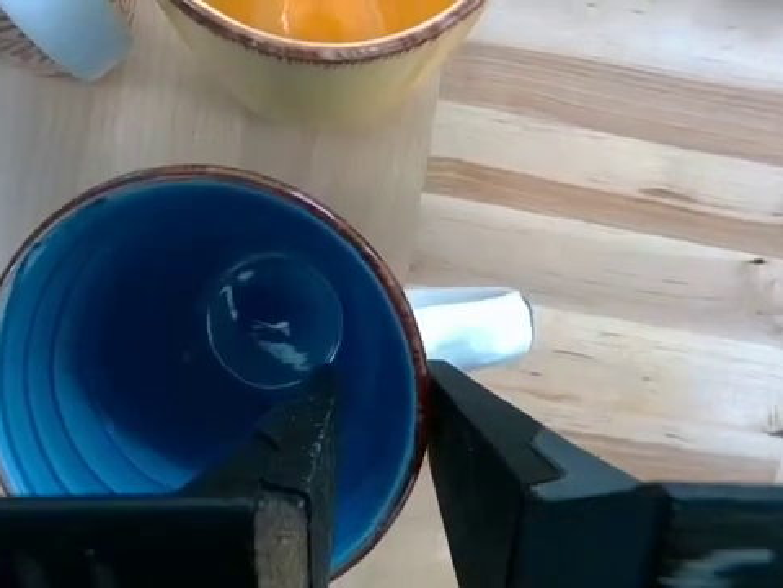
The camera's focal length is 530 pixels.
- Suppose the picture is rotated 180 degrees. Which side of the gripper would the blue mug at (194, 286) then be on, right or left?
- Right
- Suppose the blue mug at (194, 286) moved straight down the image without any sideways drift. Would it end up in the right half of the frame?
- No
